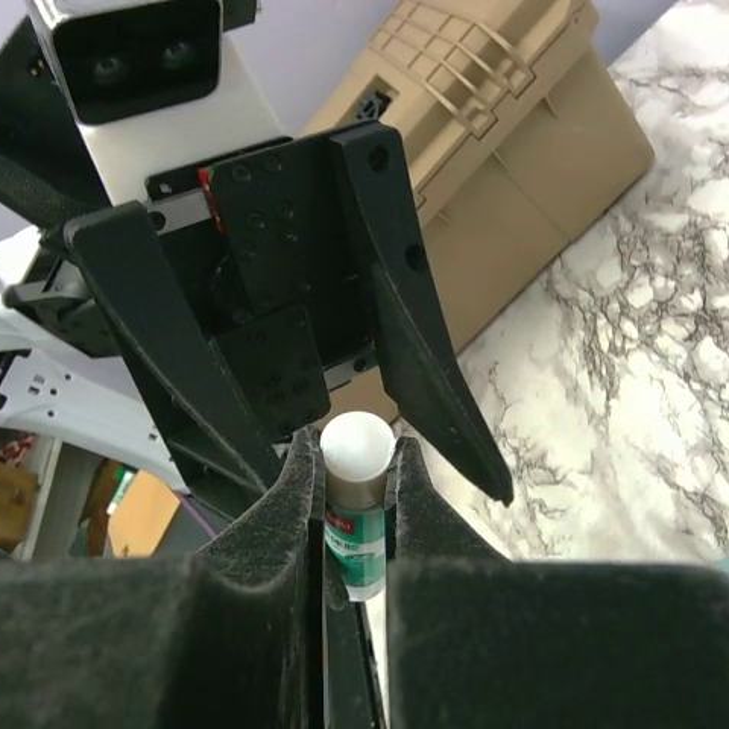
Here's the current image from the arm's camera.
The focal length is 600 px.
Prompt: Check the distance from my fingertips to the glue stick.
Response: around 2 centimetres

